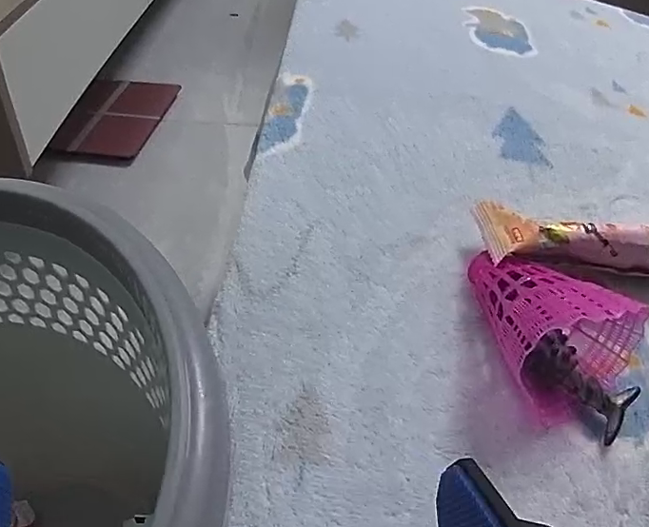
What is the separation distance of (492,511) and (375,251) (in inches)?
6.26

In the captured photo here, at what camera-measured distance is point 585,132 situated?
1.091 feet

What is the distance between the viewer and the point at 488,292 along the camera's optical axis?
214mm

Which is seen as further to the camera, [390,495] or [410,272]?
[410,272]

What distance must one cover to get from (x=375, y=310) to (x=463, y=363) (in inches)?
1.56

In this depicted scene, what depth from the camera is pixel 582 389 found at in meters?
0.195

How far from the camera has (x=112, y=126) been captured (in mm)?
1028

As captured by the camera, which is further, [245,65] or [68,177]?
[245,65]

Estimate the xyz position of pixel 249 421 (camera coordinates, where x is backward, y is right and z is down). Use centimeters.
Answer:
(-18.6, -2.4, 5.2)

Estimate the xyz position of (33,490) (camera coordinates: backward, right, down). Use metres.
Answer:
(-0.362, -0.207, 0.165)

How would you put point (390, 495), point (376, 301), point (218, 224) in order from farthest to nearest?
point (218, 224), point (376, 301), point (390, 495)

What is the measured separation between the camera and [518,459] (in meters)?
0.185

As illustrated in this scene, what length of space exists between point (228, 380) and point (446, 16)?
35.9 centimetres

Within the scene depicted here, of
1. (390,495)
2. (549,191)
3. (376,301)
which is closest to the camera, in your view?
(390,495)

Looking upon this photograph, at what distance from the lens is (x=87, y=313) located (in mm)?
258

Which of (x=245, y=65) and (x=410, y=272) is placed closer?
(x=410, y=272)

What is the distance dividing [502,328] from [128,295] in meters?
0.137

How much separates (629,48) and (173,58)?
103.4 centimetres

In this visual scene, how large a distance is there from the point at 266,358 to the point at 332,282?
45 millimetres

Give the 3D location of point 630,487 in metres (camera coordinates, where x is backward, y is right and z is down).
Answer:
(-0.179, 0.114, 0.077)

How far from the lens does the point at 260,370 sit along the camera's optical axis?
0.200 meters

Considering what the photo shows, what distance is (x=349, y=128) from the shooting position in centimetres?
30.7

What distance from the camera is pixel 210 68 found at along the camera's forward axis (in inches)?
47.72
